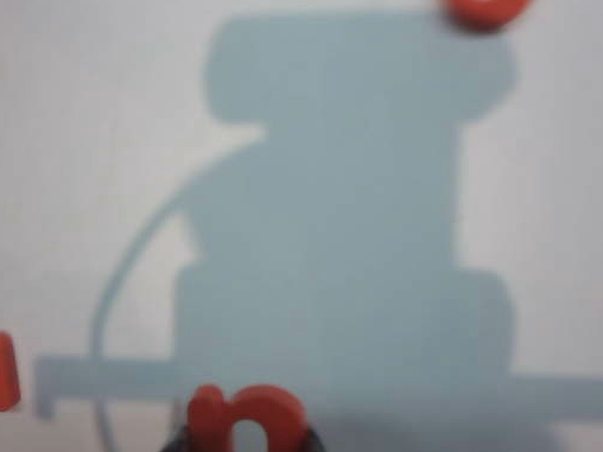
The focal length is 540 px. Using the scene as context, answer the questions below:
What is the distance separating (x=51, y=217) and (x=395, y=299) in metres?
0.106

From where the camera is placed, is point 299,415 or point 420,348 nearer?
point 299,415

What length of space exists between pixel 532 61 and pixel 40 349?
0.548 feet

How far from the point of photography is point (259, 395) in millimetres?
96

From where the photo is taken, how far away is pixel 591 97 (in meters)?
0.151

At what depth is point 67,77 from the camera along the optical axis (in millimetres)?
159

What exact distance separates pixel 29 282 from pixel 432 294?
0.121m

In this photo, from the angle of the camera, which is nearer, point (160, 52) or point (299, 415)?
point (299, 415)

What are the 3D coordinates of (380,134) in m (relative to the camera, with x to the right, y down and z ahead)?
(0.023, -0.026, 0.155)

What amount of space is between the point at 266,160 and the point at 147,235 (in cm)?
4.2

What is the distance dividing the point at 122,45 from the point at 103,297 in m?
0.075

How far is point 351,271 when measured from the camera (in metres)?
0.158

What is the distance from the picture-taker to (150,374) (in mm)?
164

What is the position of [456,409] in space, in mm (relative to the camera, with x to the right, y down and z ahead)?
(45, 54, 159)

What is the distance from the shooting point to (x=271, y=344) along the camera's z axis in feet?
0.529

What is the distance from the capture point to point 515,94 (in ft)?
0.498

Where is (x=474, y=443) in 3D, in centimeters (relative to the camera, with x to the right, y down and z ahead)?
(5.1, 6.4, 15.9)

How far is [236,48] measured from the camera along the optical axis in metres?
0.155

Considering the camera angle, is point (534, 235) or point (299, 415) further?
point (534, 235)

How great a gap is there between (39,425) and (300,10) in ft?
0.487

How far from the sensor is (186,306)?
0.162m
